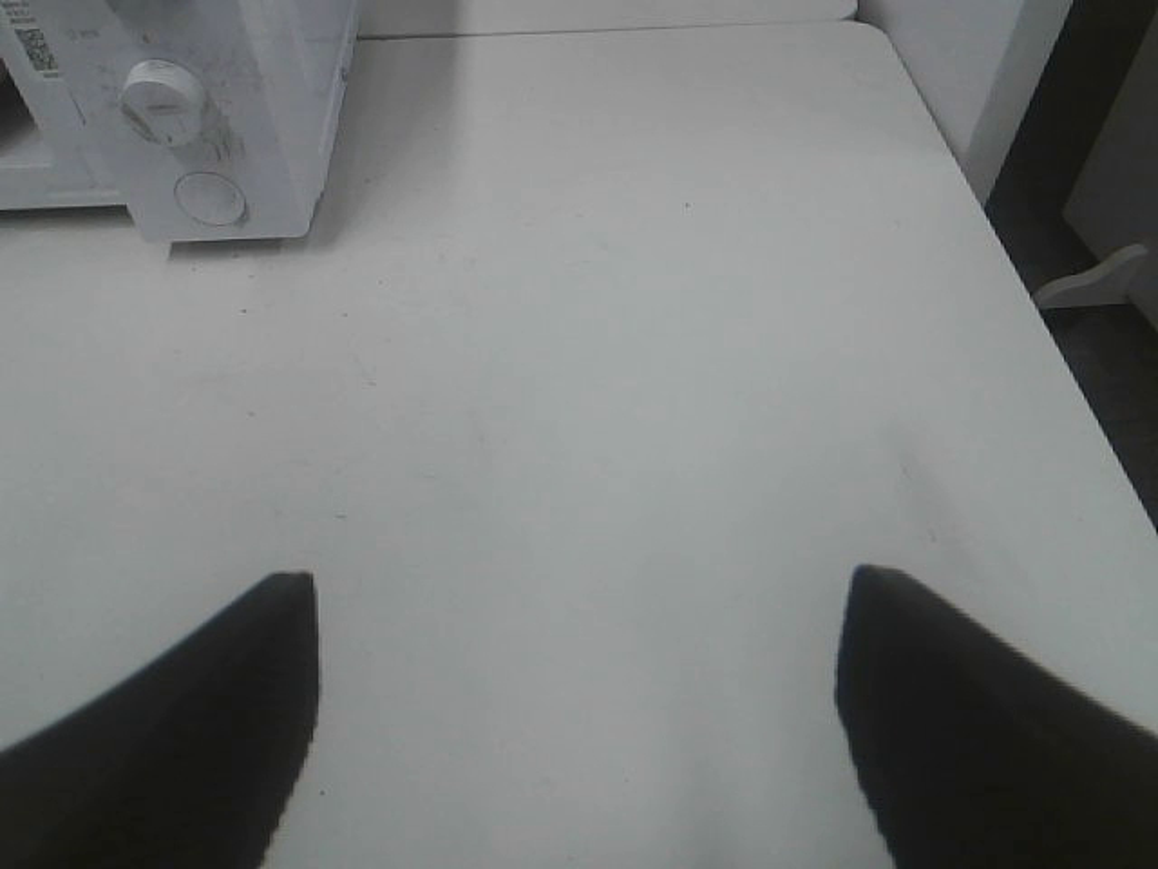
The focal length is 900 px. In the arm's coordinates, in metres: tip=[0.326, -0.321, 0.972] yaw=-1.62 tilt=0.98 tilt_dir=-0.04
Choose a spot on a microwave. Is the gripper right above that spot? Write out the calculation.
Microwave: at (187, 113)
Going straight down, the gripper lands: below the picture
Gap right in the picture ≈ -0.183 m
Gap up in the picture ≈ 0.322 m
Picture right, in the arm's axes = (cos(yaw), sin(yaw)) = (cos(-1.62), sin(-1.62)) = (-0.049, -0.999)
Picture up, in the arm's axes = (-sin(yaw), cos(yaw)) = (0.999, -0.049)
Move = gap right × picture right + gap up × picture up = -0.183 × (-0.049, -0.999) + 0.322 × (0.999, -0.049) = (0.331, 0.167) m
New position = tip + move = (0.326, -0.321) + (0.331, 0.167) = (0.657, -0.154) m
Length of the move = √(0.331² + 0.167²) = 0.371 m
Lined up (within 0.02 m)? 0.371 ≥ 0.02, so no
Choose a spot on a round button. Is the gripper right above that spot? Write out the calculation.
Round button: at (210, 198)
Going straight down, the gripper lands: below the picture
Gap right in the picture ≈ -0.194 m
Gap up in the picture ≈ 0.331 m
Picture right, in the arm's axes = (cos(yaw), sin(yaw)) = (cos(-1.62), sin(-1.62)) = (-0.049, -0.999)
Picture up, in the arm's axes = (-sin(yaw), cos(yaw)) = (0.999, -0.049)
Move = gap right × picture right + gap up × picture up = -0.194 × (-0.049, -0.999) + 0.331 × (0.999, -0.049) = (0.340, 0.178) m
New position = tip + move = (0.326, -0.321) + (0.340, 0.178) = (0.666, -0.143) m
Length of the move = √(0.340² + 0.178²) = 0.384 m
Lined up (within 0.02 m)? 0.384 ≥ 0.02, so no
